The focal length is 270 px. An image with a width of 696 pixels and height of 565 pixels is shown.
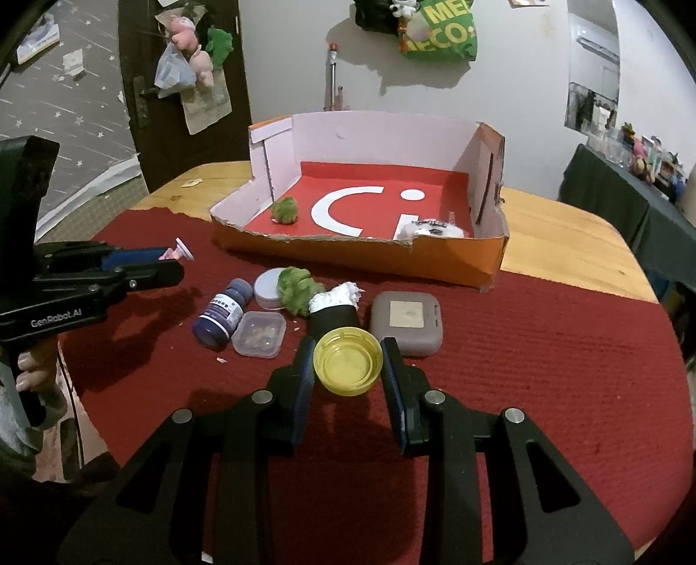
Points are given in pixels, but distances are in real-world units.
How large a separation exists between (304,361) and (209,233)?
276 mm

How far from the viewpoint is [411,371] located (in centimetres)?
9.0

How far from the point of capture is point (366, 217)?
291 mm

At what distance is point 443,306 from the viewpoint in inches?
7.64

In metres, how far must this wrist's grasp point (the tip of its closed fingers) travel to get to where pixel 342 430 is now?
0.043

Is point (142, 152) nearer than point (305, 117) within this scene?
No

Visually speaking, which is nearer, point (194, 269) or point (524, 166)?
point (194, 269)

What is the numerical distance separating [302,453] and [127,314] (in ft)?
0.707

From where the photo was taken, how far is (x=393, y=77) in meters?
0.910

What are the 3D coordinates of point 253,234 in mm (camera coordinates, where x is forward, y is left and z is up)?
(219, 78, 43)

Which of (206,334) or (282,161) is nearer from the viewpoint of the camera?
(206,334)

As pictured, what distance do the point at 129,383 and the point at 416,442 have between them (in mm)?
204

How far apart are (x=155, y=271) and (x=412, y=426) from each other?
16.1 cm

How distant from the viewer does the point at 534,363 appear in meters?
0.147

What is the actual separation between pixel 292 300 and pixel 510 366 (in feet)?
0.517

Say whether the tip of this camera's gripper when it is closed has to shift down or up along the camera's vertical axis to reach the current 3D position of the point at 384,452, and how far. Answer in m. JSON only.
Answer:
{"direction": "down", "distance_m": 0.052}

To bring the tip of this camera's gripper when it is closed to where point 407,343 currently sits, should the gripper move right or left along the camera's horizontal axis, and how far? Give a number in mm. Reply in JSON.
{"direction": "right", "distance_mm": 38}

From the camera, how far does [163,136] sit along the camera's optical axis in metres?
0.942

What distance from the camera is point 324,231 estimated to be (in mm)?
274

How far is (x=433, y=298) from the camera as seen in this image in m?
0.182

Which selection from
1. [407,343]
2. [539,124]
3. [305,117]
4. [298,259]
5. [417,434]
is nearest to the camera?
[417,434]

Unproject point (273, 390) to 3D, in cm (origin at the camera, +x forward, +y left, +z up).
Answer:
(8.1, 2.3, -3.4)

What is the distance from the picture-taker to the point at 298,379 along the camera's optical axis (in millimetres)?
86

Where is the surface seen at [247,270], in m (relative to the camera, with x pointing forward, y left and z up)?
(0.241, 0.091, 0.014)

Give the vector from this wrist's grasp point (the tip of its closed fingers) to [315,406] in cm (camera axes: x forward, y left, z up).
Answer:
(1.6, 1.8, -3.4)

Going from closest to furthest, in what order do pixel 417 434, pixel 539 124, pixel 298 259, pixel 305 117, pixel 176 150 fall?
1. pixel 417 434
2. pixel 298 259
3. pixel 305 117
4. pixel 539 124
5. pixel 176 150

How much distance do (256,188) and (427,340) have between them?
10.69 inches
